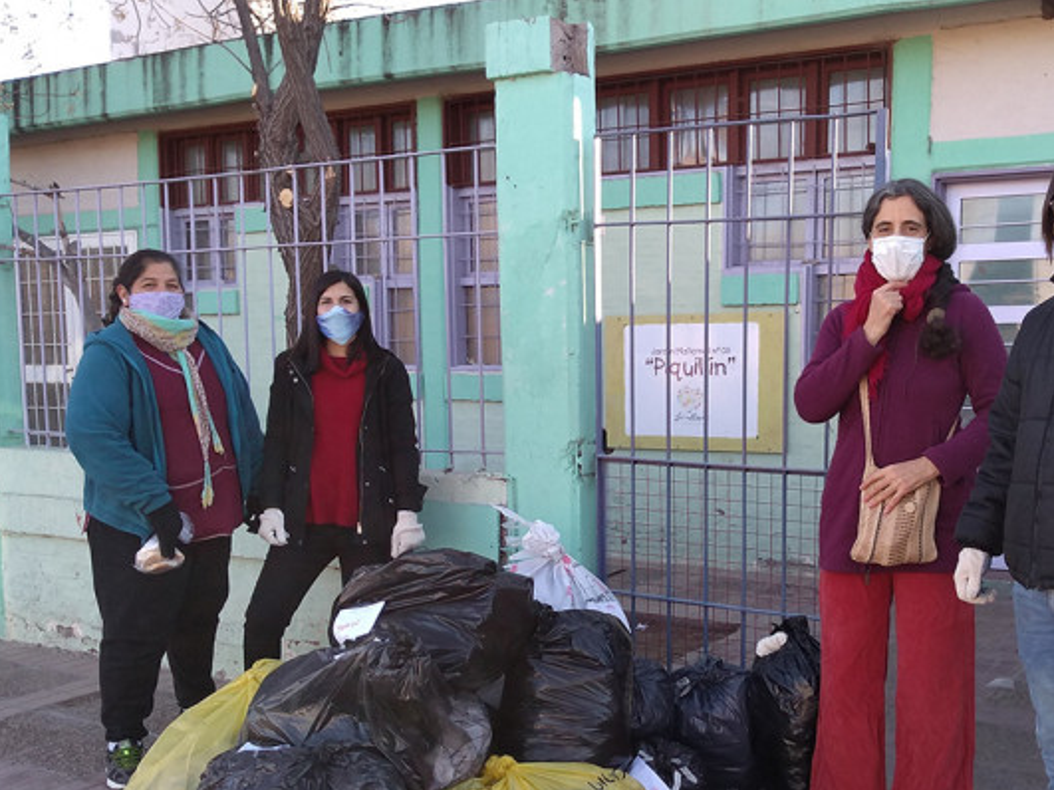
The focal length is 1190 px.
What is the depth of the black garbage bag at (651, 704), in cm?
398.9
